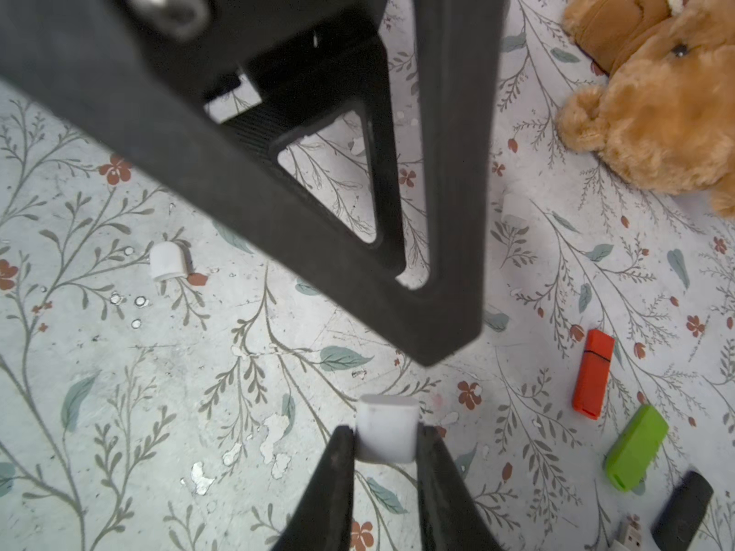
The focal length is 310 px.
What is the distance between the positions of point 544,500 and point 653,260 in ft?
0.64

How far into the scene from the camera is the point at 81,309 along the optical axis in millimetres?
179

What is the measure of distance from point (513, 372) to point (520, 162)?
153 mm

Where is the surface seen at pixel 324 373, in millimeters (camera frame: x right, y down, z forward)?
(-25, 55, 188)

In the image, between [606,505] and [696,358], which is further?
[696,358]

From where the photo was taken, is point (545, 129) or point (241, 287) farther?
point (545, 129)

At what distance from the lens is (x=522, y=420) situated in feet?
0.65

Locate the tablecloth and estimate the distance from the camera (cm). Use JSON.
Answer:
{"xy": [91, 381], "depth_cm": 17.3}

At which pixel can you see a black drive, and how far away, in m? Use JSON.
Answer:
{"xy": [683, 510], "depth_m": 0.192}

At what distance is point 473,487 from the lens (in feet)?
0.61

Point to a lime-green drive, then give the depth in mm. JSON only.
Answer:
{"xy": [636, 447], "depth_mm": 195}

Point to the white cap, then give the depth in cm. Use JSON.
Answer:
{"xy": [387, 424], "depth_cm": 9.5}

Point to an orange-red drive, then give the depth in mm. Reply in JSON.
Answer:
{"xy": [594, 373], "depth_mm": 203}

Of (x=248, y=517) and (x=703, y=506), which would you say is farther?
(x=703, y=506)

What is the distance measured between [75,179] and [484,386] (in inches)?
10.97

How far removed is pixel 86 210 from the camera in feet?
0.62

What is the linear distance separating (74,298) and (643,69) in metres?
0.38

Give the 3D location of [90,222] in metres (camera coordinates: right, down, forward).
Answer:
(-0.161, -0.029, 0.189)

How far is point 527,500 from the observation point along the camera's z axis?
0.615 ft

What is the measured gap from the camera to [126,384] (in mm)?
174

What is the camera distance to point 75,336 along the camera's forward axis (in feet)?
0.58

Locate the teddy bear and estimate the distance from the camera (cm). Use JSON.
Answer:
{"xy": [692, 95], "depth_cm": 17.8}

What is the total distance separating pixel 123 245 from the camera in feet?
0.62
